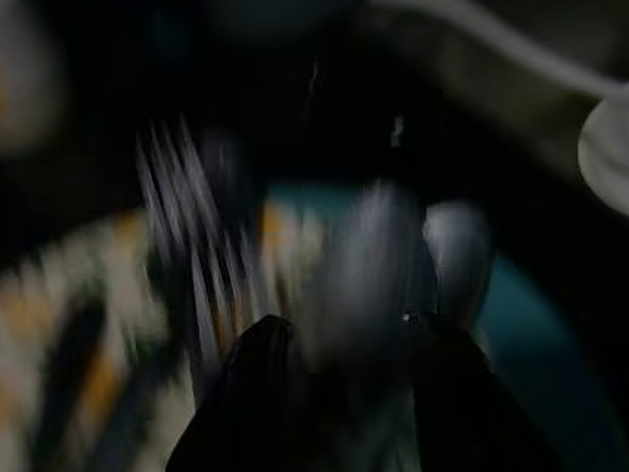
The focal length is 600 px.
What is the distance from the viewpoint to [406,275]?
11.7cm

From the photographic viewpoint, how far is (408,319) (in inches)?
4.25

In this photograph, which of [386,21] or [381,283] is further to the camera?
[386,21]

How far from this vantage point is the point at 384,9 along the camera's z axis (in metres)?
0.400

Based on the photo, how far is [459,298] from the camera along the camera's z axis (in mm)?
127

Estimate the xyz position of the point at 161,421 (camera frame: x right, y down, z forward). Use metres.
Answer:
(-0.044, 0.054, 0.171)

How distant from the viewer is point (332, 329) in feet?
0.377

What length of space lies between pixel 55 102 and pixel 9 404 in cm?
25.3

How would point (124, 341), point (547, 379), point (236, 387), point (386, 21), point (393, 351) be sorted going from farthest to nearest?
point (386, 21)
point (124, 341)
point (547, 379)
point (393, 351)
point (236, 387)

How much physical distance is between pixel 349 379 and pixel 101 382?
0.104 meters

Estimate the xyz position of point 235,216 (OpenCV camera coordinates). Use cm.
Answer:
(-2.8, -0.7, 21.4)

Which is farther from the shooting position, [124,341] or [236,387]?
[124,341]

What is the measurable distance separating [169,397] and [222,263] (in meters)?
0.048

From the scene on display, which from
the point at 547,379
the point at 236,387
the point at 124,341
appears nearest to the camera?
the point at 236,387

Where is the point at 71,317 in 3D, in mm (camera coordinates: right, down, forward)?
(-86, 29, 209)

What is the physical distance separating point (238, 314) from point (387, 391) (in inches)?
3.16

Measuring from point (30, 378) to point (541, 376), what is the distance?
15.9cm

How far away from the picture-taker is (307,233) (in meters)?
0.206

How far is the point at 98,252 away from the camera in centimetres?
22.8

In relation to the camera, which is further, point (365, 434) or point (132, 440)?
point (132, 440)

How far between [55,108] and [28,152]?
0.040 metres

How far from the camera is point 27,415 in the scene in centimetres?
18.5

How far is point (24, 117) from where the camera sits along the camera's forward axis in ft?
1.245
